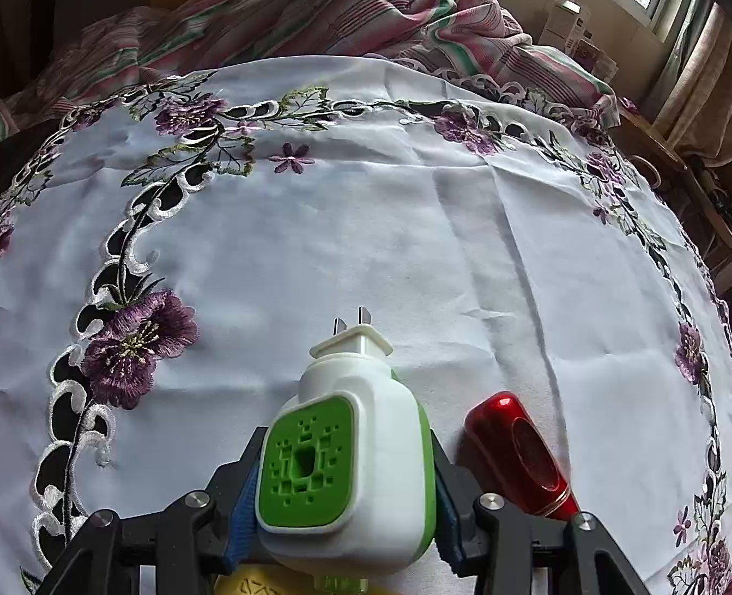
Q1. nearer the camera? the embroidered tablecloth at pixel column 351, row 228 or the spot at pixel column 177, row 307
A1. The spot at pixel column 177, row 307 is closer.

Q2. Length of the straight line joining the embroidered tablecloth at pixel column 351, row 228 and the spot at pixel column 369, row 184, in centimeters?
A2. 4.0 cm or so.

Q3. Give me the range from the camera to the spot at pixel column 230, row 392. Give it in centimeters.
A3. Its depth is about 11.9 cm.

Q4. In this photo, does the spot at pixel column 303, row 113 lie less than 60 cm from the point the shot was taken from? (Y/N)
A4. Y

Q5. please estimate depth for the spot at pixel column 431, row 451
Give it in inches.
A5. It's 3.3 in away.

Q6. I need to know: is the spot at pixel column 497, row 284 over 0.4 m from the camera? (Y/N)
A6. N

